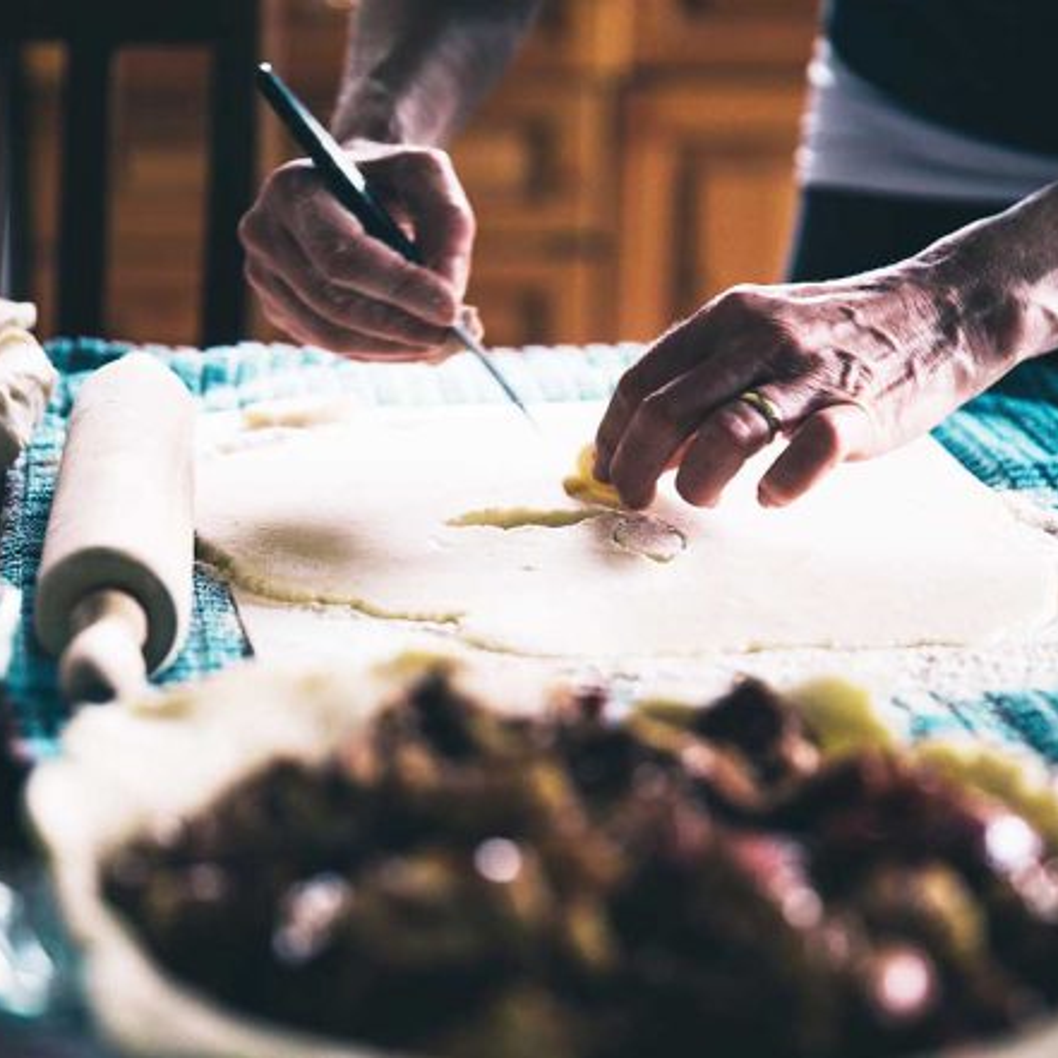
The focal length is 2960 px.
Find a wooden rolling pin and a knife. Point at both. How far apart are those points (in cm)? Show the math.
Wooden rolling pin: at (121, 533), depth ≈ 103.6 cm
Knife: at (365, 202), depth ≈ 133.6 cm
Gap in the image plane ≈ 16.9 cm
Depth gap = 133.6 − 103.6 = 30.0 cm
Distance = √(gap in the image plane² + depth gap²) = √(16.9² + 30.0²) = 34.4 cm
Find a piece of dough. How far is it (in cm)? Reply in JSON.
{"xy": [600, 564], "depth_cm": 117.2}
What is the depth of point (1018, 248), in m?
1.286
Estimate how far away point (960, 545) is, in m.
1.213
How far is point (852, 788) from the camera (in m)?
0.823
